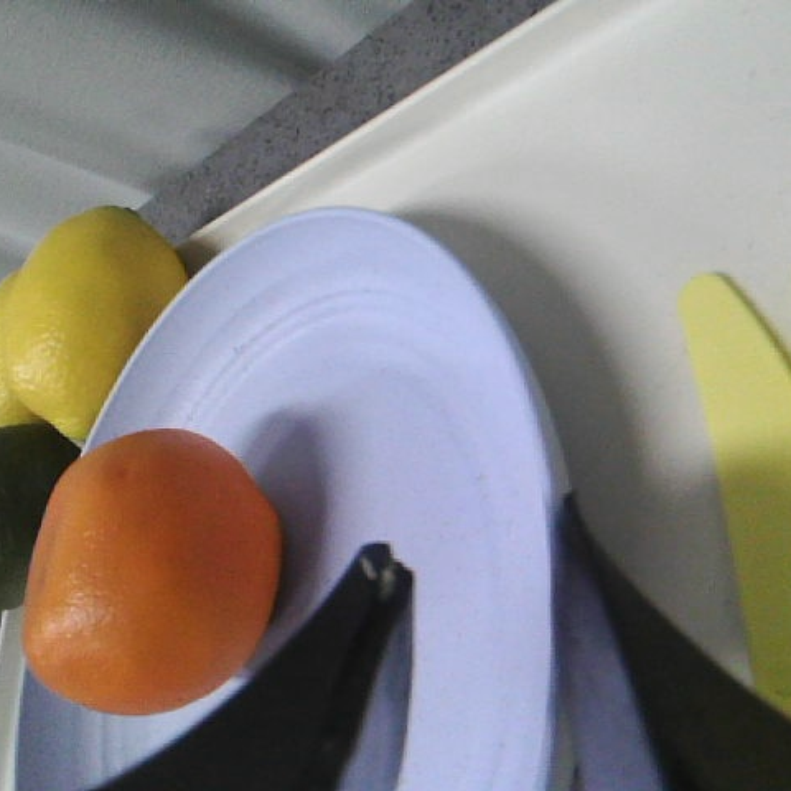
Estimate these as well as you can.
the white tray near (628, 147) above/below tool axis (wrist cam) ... Up by 54 mm.
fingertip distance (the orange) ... 101 mm.
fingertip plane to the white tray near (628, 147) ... 105 mm.
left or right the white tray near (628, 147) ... Right.
